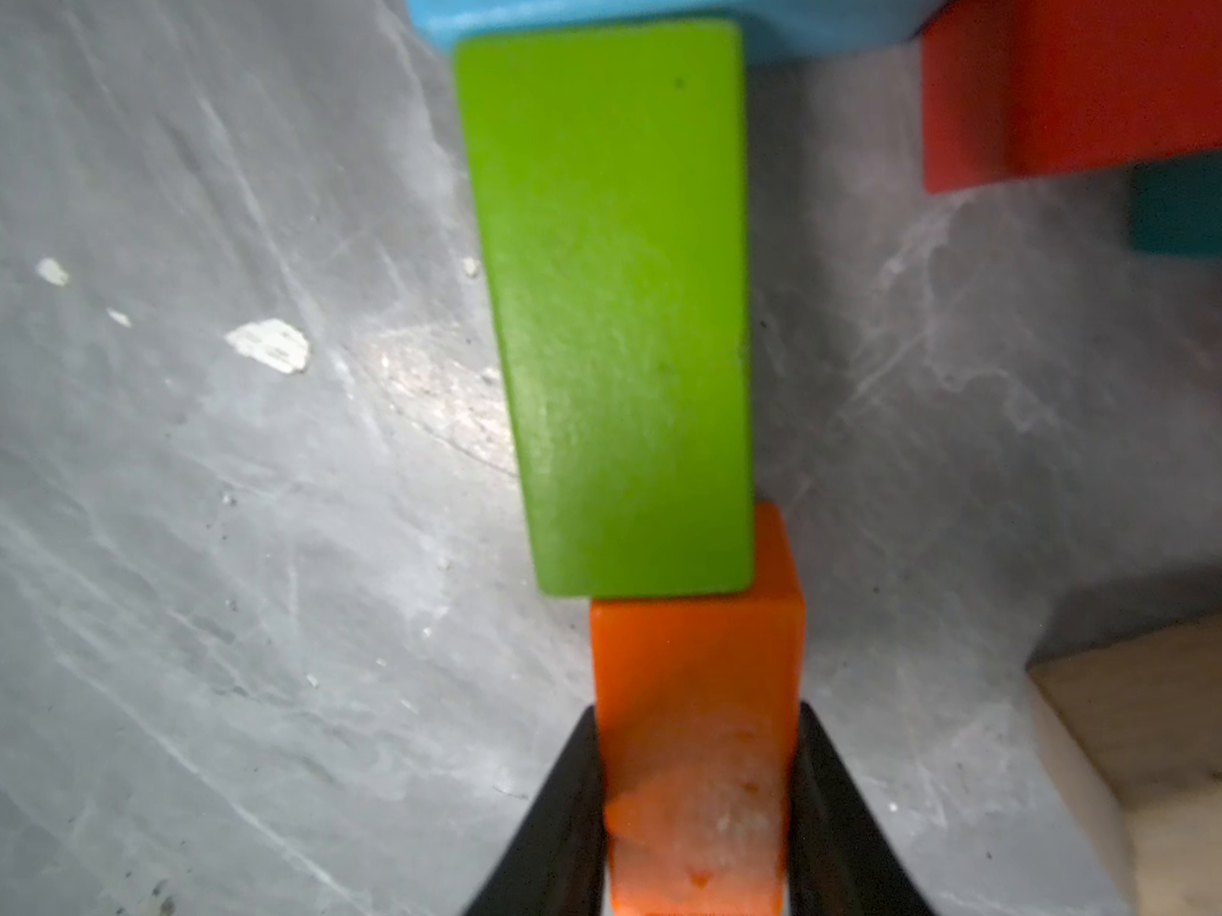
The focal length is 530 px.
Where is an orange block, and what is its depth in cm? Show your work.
Pixel: (697, 662)
Edge pixels: (596, 709), (798, 709)
Size in the image = 798 - 596 = 202 px
Real size: about 3.0 cm
Distance = focal length * real size / size in the image = 530 * 3.0 / 202 = 7.9 cm
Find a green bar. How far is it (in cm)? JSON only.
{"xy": [651, 475], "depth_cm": 6.6}
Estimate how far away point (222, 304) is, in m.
0.090
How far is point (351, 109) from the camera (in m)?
0.081
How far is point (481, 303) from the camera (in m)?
0.089
